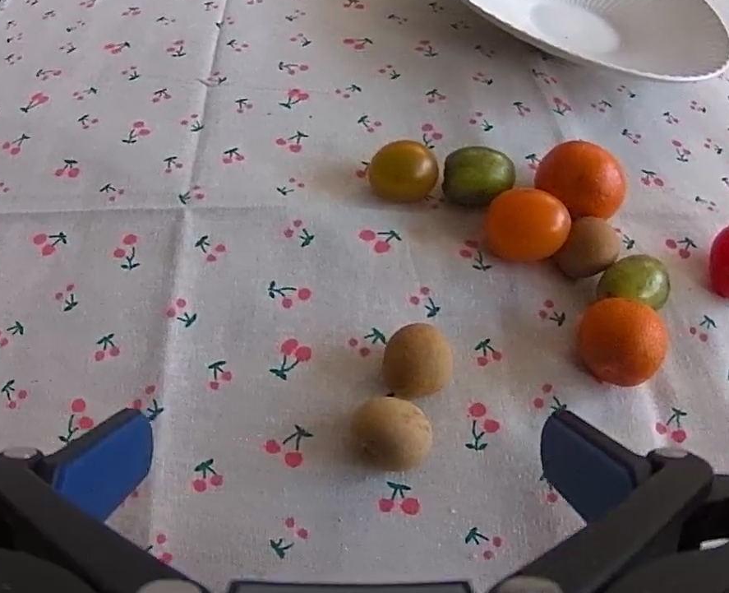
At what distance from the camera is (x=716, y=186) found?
1.004 ft

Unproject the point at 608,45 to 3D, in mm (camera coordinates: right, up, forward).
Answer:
(170, 171, 373)

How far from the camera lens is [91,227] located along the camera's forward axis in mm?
264

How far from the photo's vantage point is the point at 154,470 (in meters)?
0.205

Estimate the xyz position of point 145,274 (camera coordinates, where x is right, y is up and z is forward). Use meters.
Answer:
(-0.094, 0.009, 0.252)

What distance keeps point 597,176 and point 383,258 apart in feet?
0.339

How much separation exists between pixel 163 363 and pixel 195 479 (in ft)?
0.161

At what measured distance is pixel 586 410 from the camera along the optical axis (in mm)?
228

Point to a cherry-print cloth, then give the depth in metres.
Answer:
(191, 146), 0.297 metres

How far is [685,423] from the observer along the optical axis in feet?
0.743

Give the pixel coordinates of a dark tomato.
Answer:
[403, 171]

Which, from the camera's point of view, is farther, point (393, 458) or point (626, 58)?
point (626, 58)

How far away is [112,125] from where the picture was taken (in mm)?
302

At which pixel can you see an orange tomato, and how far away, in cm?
(525, 224), 25.1 cm

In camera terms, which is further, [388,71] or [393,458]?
[388,71]

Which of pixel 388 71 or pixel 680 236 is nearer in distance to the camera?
pixel 680 236

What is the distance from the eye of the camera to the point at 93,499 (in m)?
0.105

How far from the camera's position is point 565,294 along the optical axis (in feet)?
0.847

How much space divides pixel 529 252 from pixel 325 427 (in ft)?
0.367

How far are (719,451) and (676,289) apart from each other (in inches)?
3.22
